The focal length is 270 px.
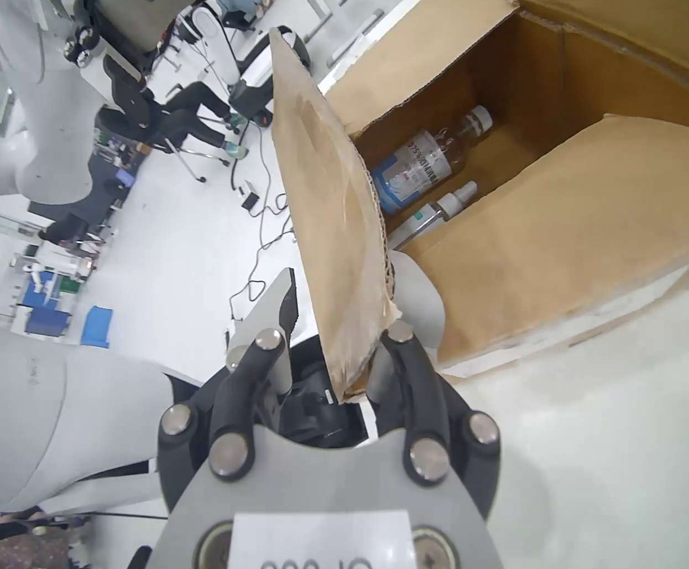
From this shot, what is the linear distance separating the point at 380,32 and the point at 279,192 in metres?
1.326

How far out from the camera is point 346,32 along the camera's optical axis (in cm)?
174.3

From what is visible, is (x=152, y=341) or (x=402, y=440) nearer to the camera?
(x=402, y=440)

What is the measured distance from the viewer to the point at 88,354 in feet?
1.235

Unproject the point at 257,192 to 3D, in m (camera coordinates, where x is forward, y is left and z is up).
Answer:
(1.871, 0.639, 0.665)

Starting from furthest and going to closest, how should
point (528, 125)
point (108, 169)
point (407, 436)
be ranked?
point (108, 169) → point (528, 125) → point (407, 436)

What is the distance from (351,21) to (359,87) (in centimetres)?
229.1

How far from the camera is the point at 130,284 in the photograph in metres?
2.965

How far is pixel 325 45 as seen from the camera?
1.854 meters

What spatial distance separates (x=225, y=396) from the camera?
0.068 metres

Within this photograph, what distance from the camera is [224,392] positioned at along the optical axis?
0.069 m

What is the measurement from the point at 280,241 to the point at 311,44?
174.4 cm

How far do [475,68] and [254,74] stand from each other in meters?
2.055

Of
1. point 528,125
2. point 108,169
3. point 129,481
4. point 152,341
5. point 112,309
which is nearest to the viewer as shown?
point 528,125

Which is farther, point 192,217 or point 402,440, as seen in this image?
point 192,217

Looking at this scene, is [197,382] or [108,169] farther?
[108,169]

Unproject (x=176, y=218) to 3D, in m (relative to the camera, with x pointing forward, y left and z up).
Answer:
(2.688, 1.799, 0.691)

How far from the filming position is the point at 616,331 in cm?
20.0

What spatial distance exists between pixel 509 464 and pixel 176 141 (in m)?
2.621

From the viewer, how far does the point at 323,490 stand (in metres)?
0.054

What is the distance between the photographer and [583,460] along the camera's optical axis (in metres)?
0.188

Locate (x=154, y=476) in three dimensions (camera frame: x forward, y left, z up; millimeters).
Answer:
(416, 317, -321)

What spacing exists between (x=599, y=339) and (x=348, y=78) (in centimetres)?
32.8
